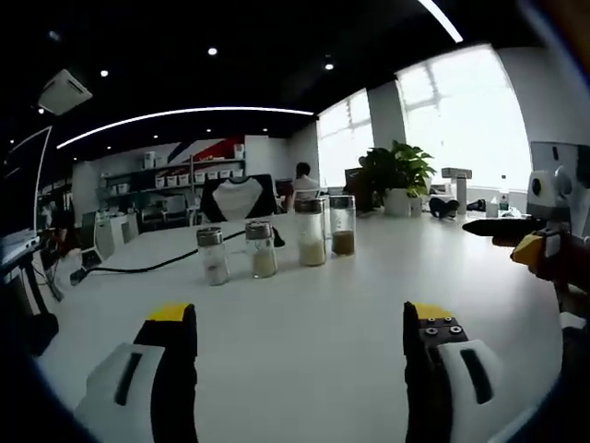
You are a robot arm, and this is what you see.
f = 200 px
The distance from the camera to the spot at x=389, y=94 is 7.4 ft.
Looking through the camera, the white counter at pixel x=304, y=323 is about 0.6 ft away.
Between the spot at x=390, y=191 and the spot at x=391, y=95, the more distant from the lens is the spot at x=391, y=95.
In this photo, of the spot at x=401, y=214 and the spot at x=432, y=161, the one closer to the camera is the spot at x=401, y=214.
The direct distance between the spot at x=391, y=95 and the spot at x=343, y=131 works out to 4.4 ft.
The spot at x=317, y=203 is at a depth of 1.1 ft.
The distance of the spot at x=317, y=203 from the white counter at pixel x=304, y=323 is about 0.7 ft.
